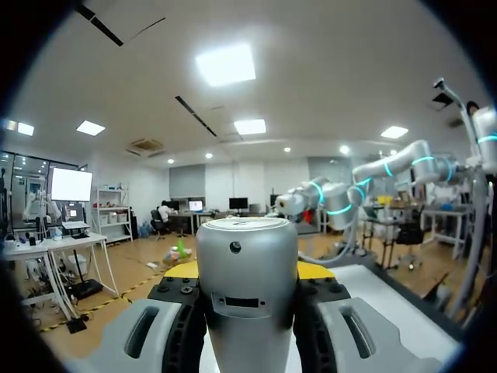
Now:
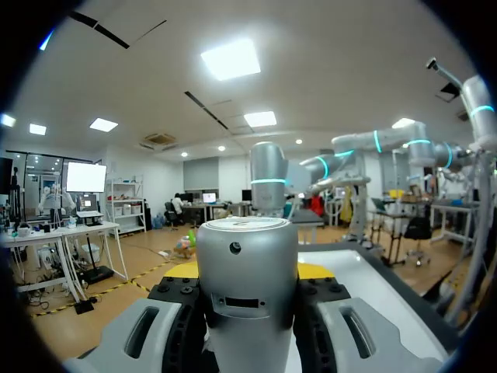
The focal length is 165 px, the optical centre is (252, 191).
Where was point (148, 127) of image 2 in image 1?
[136, 133]
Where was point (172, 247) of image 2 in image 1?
[161, 258]
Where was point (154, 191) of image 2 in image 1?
[140, 199]
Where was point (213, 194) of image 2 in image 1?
[199, 202]
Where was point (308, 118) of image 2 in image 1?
[298, 126]
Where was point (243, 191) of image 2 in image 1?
[230, 199]
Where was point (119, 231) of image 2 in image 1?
[106, 242]
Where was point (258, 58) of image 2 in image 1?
[254, 64]
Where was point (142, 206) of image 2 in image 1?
[128, 214]
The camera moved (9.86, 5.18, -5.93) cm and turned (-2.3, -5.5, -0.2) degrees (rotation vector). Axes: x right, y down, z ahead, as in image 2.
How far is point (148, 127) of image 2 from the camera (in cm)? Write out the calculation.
Match in image 1: (136, 133)
Lens distortion: too large to triangulate
Depth by eye ≈ 296.6 cm
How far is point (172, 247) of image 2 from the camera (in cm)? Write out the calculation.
Match in image 1: (161, 258)
Lens distortion: too large to triangulate
Depth by eye ≈ 294.1 cm
